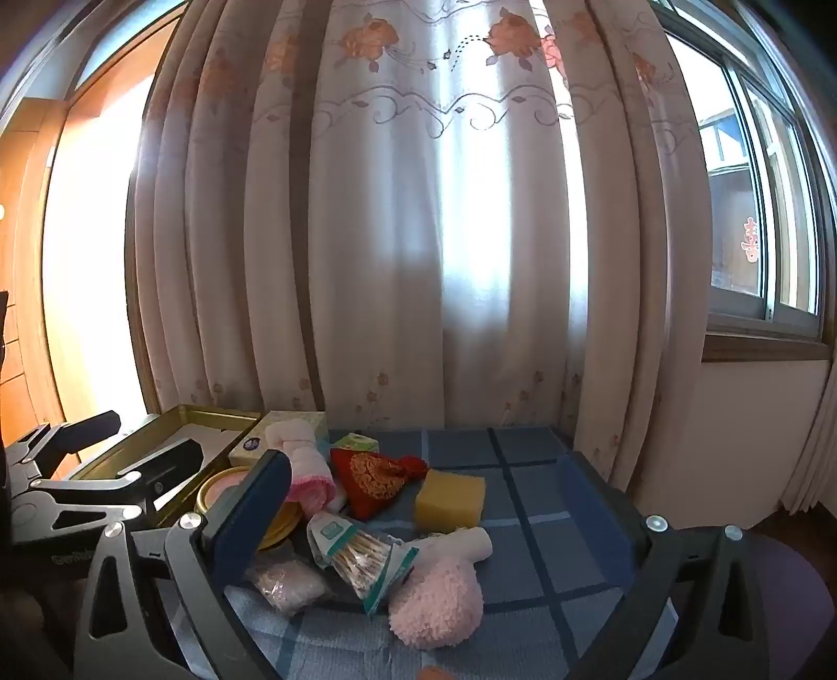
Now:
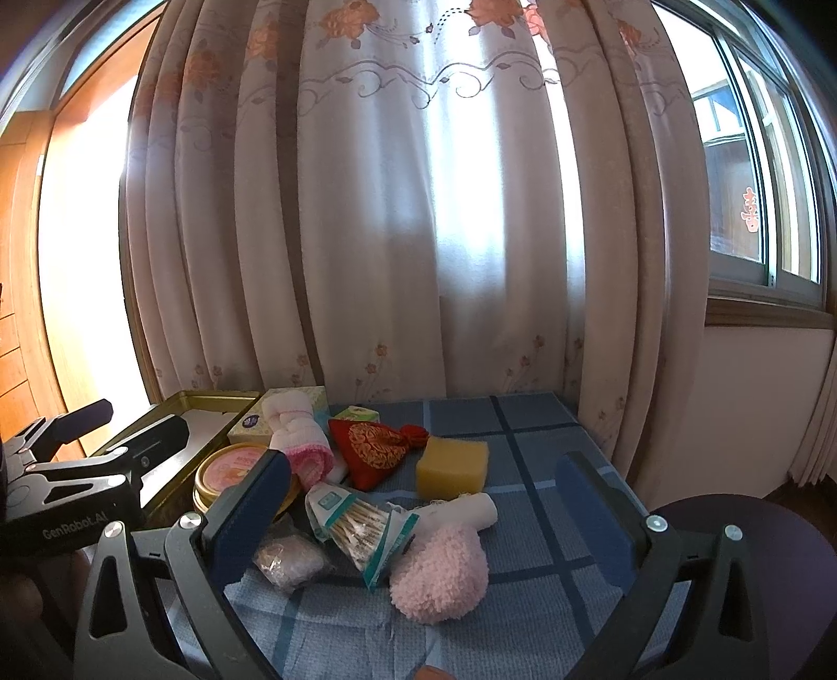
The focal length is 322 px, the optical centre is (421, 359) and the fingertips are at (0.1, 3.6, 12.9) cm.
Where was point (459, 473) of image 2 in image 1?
[456, 508]
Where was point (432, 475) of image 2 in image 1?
[431, 508]
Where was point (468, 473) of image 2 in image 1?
[466, 507]
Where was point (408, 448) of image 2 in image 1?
[407, 478]
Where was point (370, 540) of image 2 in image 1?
[371, 571]
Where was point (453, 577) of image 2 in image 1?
[451, 608]
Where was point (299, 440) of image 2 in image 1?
[302, 470]
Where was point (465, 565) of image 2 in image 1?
[462, 598]
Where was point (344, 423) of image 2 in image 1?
[345, 452]
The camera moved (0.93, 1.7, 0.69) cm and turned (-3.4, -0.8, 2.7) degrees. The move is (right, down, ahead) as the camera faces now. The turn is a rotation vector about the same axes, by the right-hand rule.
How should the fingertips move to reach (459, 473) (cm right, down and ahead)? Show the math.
Same point in image 1: (456, 508)
Lens distortion: too large to triangulate
Depth ≈ 27.2 cm
Right of the camera ≈ 3.3 cm
Down from the camera ≈ 10.1 cm
Offset = (right, down, depth) − fingertips = (3.3, 10.1, 27.2) − (0.1, 3.6, 12.9) = (3.2, 6.5, 14.3) cm
Is that point where the fingertips would close? no
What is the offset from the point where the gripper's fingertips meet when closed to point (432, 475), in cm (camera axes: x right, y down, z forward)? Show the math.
Same point in image 1: (431, 508)
Lens distortion: small
Without the rotation = (431, 508) rotated by (3.4, 0.8, -2.7) degrees = (442, 485)
Disparity in x = 442 − 432 = 10 px
Pixels from centre = 442 − 421 = 21 px
Depth = (focal length × move right − pixels from centre × move ahead) / disparity = (322 × 0.93 − 21 × 0.69) / 10 = (299.46 − 14.49) / 10 = 284.97 / 10 = 28.5 cm
Right of the camera ≈ 1.0 cm
Down from the camera ≈ 10.7 cm
Offset = (right, down, depth) − fingertips = (1.0, 10.7, 28.5) − (0.1, 3.6, 12.9) = (0.9, 7.1, 15.6) cm
Is that point where the fingertips would close? no
